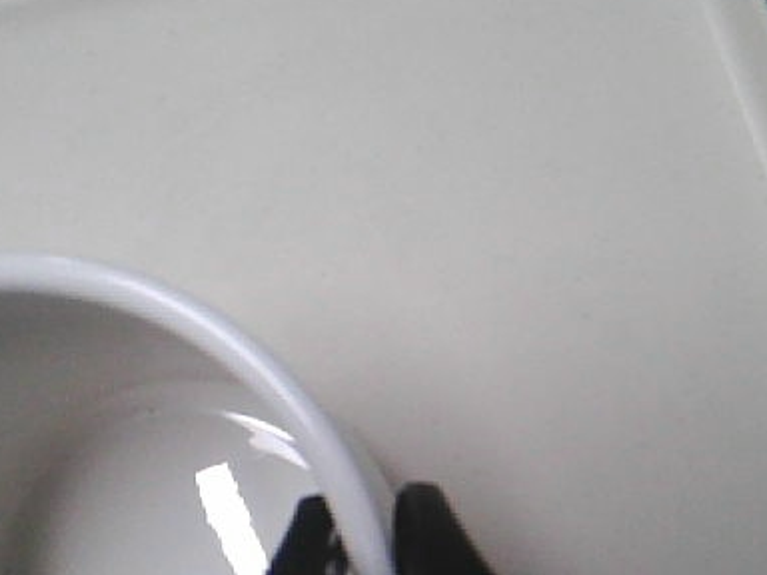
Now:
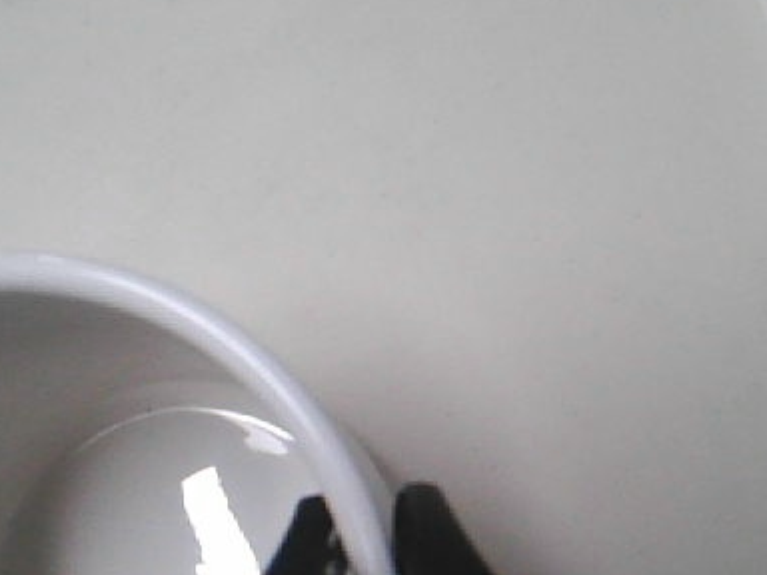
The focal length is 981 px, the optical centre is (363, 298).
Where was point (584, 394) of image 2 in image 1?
[558, 402]
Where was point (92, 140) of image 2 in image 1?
[97, 164]
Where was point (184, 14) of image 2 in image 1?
[184, 47]
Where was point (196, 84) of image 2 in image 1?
[196, 112]
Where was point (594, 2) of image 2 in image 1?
[566, 41]
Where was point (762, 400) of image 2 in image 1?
[721, 408]
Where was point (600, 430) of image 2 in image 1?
[573, 436]
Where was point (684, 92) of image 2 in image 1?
[648, 125]
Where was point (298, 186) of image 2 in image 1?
[292, 208]
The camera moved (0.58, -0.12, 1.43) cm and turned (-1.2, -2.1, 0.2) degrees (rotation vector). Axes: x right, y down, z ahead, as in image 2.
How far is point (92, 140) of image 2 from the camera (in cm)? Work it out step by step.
Match in image 1: (97, 164)
Lens distortion: small
Without the rotation = (97, 164) rotated by (1.2, 2.1, -0.2) degrees = (134, 145)
Shift in x = 134 - 92 = 42 px
Pixels from centre = 134 - 363 = -229 px
Depth = (focal length × move right - pixels from centre × move ahead) / shift = (981 × 0.58 - (-229) × 1.43) / 42 = (568.98 - (-327.47)) / 42 = 896.45 / 42 = 21.3 cm
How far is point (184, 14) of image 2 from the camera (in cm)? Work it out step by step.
Match in image 1: (184, 47)
Lens distortion: small
Without the rotation = (184, 47) rotated by (1.2, 2.1, -0.2) degrees = (219, 27)
Shift in x = 219 - 184 = 35 px
Pixels from centre = 219 - 363 = -144 px
Depth = (focal length × move right - pixels from centre × move ahead) / shift = (981 × 0.58 - (-144) × 1.43) / 35 = (568.98 - (-205.92)) / 35 = 774.9 / 35 = 22.1 cm
